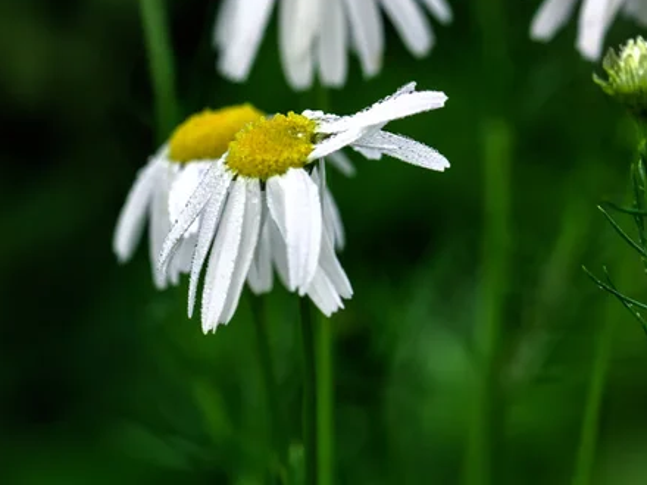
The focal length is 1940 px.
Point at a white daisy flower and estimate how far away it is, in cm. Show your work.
Pixel: (286, 205)
Endpoints: (188, 290), (415, 90)
Size in pixels = √((415 - 188)² + (290 - 90)²) = 303 px
Real size ≈ 3.3 cm
Depth = focal length × real size / size in pixels = 1940 × 3.3 / 303 = 21.1 cm
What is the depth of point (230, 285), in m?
0.206
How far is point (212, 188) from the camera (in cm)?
21.4
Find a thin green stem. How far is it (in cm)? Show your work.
Pixel: (268, 375)
Endpoints: (253, 293), (278, 460)
Size in pixels = √((278 - 253)² + (460 - 293)²) = 169 px
Real size ≈ 2.0 cm
Depth = focal length × real size / size in pixels = 1940 × 2.0 / 169 = 23.0 cm
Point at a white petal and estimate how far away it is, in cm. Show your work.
Pixel: (224, 257)
Endpoints: (205, 332), (241, 180)
Size in pixels = √((241 - 205)² + (332 - 180)²) = 156 px
Real size ≈ 1.7 cm
Depth = focal length × real size / size in pixels = 1940 × 1.7 / 156 = 21.1 cm
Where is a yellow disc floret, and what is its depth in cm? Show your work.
Pixel: (209, 133)
Endpoints: (169, 155), (256, 109)
Size in pixels = √((256 - 169)² + (155 - 109)²) = 98 px
Real size ≈ 1.3 cm
Depth = focal length × real size / size in pixels = 1940 × 1.3 / 98 = 25.7 cm
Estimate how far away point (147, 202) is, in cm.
26.3
